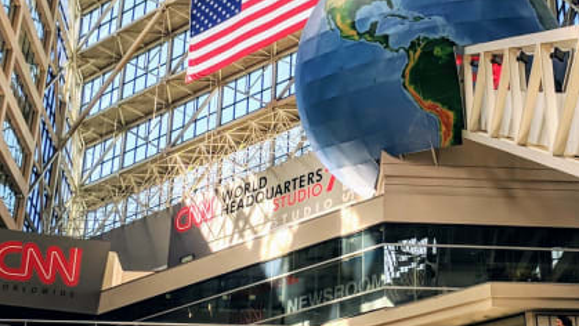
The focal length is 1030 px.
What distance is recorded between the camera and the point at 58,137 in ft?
201

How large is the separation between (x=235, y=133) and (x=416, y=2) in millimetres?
38465

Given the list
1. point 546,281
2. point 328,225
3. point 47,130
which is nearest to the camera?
point 546,281

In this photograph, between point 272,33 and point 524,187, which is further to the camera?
point 272,33

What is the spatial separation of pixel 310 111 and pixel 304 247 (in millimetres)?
4431

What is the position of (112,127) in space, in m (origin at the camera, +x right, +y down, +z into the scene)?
(-11.34, -2.30, 67.72)

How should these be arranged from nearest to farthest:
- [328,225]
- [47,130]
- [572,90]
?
[572,90] < [328,225] < [47,130]

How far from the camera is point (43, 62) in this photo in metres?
55.7

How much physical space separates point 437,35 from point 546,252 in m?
5.36

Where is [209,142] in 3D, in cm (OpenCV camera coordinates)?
(-455, -117, 5987)

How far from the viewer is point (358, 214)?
24516mm

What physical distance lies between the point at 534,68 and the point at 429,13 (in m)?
4.03

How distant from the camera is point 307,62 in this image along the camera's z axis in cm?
2314

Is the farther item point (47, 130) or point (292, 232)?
point (47, 130)

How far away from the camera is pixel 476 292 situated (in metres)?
21.6

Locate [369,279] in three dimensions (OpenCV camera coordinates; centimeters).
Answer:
(181, 262, 2315)

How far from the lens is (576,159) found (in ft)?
54.1

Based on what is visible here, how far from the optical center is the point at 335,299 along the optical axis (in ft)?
78.1

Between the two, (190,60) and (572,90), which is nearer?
(572,90)

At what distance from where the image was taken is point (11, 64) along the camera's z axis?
4885 centimetres

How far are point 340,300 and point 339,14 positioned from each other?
6.43 metres

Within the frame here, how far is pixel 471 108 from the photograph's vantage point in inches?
822

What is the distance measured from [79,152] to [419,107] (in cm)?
5200
